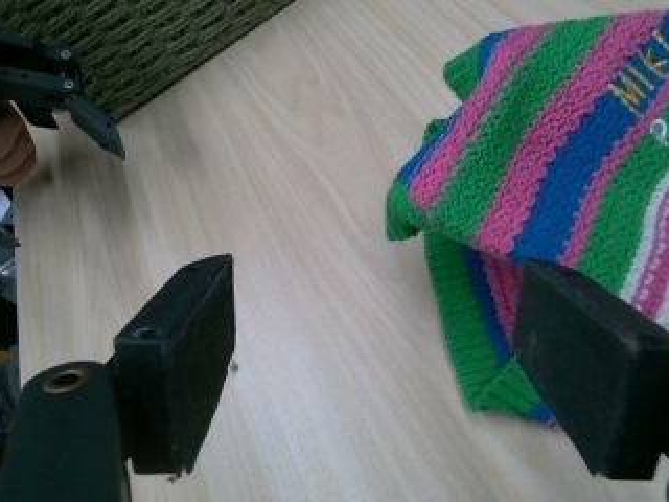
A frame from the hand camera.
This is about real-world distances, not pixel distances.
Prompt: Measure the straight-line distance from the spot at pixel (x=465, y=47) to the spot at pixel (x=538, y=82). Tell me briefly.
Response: Approximately 4.5 in.

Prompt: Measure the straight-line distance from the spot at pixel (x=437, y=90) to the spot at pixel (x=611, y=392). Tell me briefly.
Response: Approximately 8.7 in.

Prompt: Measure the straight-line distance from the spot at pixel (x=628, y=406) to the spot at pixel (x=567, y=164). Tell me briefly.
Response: Approximately 4.6 in.

